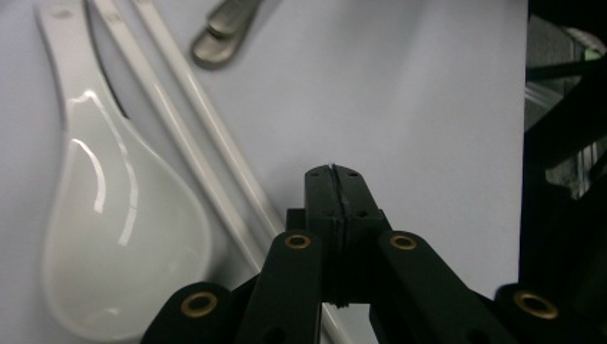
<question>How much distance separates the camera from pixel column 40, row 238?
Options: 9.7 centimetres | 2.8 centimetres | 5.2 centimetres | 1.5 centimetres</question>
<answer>9.7 centimetres</answer>
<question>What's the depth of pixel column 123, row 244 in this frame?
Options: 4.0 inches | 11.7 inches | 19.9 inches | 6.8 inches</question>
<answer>4.0 inches</answer>
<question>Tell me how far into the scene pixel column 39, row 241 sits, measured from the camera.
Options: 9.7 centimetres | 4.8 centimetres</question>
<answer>9.7 centimetres</answer>
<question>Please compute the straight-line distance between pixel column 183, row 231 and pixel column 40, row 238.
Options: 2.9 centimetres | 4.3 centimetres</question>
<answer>4.3 centimetres</answer>
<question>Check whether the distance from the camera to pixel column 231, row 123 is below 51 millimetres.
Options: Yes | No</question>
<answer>No</answer>
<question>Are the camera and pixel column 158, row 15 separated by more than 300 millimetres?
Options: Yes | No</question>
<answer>No</answer>
